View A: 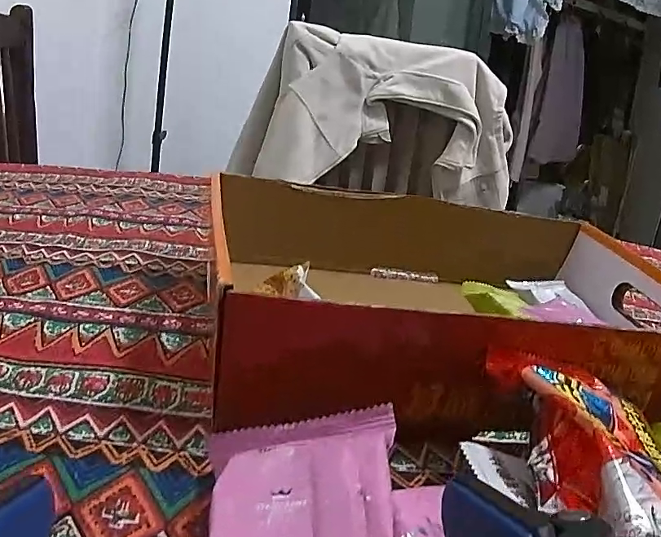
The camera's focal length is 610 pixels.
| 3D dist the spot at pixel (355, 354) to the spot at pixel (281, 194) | 223 mm |
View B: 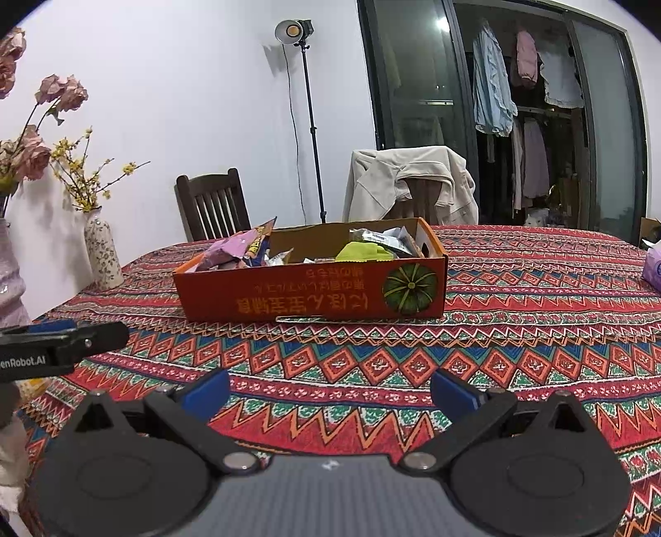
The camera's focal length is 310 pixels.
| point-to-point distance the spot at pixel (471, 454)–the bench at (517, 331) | 278 mm |
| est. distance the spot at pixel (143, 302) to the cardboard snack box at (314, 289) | 341 mm |
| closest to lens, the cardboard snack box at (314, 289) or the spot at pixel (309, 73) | The cardboard snack box at (314, 289) |
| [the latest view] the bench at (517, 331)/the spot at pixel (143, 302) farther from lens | The spot at pixel (143, 302) |
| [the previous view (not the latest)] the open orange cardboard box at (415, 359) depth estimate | 264 mm |
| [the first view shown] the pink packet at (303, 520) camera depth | 183 mm |
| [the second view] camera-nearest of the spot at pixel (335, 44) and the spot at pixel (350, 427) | The spot at pixel (350, 427) |
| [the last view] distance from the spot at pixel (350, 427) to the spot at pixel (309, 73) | 2074 mm |
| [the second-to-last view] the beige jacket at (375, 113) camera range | 1248 mm |
